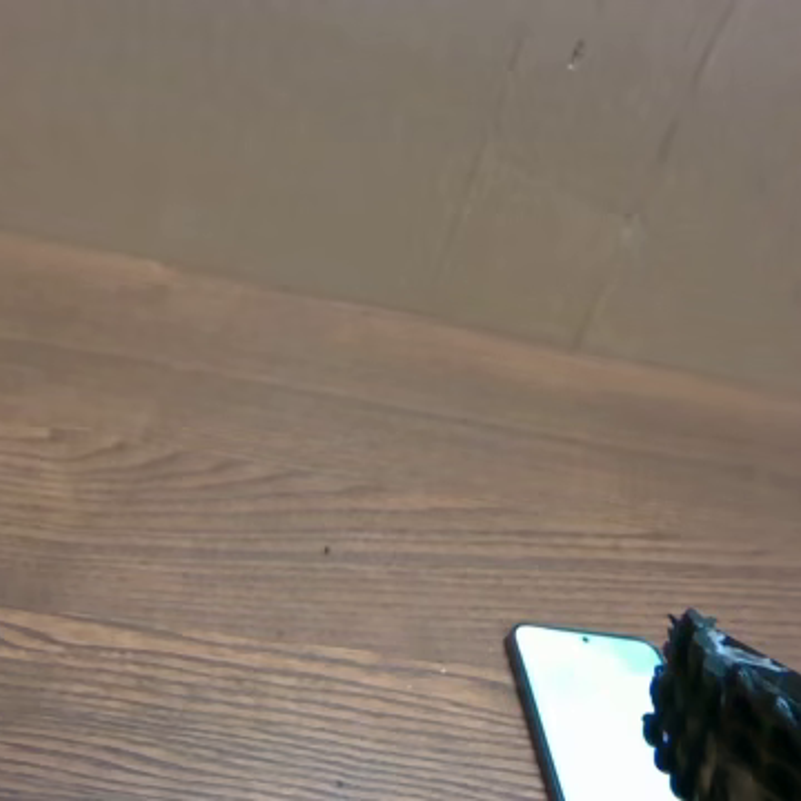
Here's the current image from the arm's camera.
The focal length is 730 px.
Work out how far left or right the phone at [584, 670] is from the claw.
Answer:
right 11.5 cm
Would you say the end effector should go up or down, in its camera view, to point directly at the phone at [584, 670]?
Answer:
down
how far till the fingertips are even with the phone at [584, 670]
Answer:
16.4 cm
